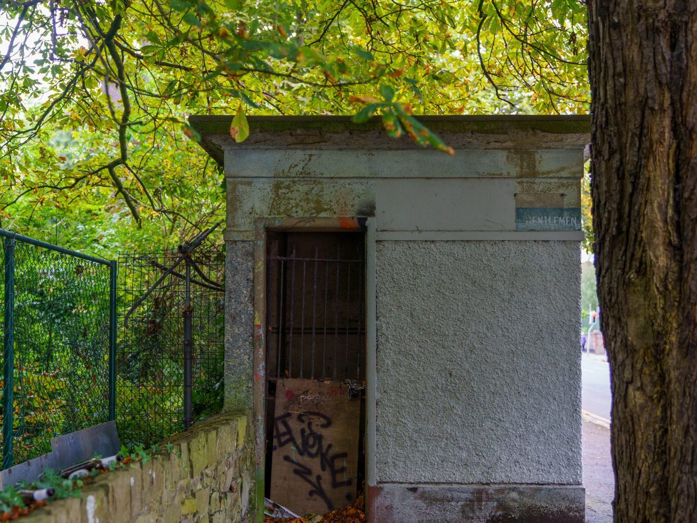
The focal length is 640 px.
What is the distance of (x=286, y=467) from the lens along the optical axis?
17.8ft

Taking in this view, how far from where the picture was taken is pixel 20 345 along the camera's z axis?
4273 millimetres

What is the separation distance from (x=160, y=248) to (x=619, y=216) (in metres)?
10.0

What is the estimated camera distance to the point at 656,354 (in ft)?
8.59

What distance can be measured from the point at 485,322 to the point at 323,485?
1.95 metres

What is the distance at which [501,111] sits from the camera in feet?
48.9

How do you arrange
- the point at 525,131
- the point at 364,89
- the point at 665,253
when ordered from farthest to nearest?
the point at 364,89
the point at 525,131
the point at 665,253

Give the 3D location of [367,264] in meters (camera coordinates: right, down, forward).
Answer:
(0.15, 0.02, 5.06)

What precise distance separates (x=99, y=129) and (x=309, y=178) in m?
4.95

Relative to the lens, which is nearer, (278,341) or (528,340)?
(528,340)

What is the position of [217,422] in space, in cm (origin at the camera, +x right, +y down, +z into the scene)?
(-89, 110, 438)

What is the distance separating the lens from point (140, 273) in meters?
6.12

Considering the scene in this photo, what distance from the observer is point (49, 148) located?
36.1ft

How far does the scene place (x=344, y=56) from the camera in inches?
300

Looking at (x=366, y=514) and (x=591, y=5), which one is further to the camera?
(x=366, y=514)

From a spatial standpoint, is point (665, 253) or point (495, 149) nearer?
point (665, 253)

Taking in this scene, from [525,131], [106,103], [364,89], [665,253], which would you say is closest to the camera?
[665,253]

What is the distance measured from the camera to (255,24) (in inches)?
118

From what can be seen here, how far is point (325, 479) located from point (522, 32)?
5397 millimetres

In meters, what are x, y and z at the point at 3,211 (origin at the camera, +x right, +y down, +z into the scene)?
(-5.06, -0.74, 9.38)

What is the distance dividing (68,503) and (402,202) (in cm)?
341

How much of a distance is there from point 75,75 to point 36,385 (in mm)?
3450

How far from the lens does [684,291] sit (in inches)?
100
